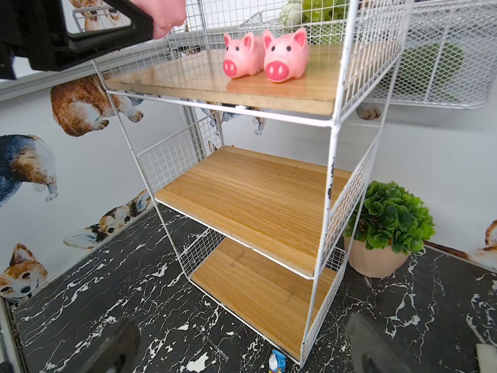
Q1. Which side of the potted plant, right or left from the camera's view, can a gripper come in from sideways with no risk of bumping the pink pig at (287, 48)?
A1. right

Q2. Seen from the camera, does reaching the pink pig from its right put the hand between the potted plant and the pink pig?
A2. yes

